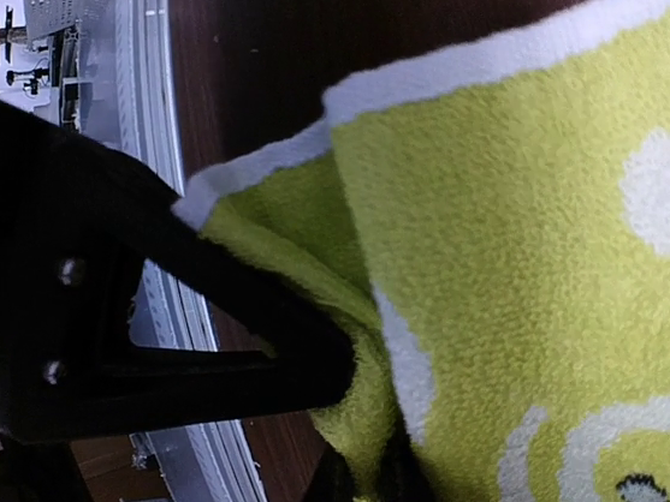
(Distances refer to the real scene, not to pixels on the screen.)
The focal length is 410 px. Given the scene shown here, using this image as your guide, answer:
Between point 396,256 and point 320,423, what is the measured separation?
0.04m

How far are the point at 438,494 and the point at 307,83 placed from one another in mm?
104

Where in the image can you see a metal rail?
(162, 135)

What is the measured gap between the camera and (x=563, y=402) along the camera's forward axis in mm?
57

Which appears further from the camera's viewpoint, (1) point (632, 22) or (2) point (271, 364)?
(2) point (271, 364)

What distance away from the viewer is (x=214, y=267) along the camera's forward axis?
2.94 inches

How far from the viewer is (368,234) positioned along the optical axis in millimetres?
70

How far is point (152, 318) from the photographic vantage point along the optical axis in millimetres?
299

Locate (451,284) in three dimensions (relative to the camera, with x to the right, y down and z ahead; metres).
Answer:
(0.019, 0.005, 0.064)

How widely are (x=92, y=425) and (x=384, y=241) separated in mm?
69

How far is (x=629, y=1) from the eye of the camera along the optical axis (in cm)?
4.0

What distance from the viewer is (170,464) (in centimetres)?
49.1

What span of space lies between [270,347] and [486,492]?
2.12 inches

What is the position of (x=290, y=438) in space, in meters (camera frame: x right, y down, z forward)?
(-0.019, 0.078, 0.157)

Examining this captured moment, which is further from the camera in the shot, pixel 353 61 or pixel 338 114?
pixel 353 61

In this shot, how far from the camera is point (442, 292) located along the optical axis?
65 mm

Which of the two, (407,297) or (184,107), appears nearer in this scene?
(407,297)

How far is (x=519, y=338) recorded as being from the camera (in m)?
0.06
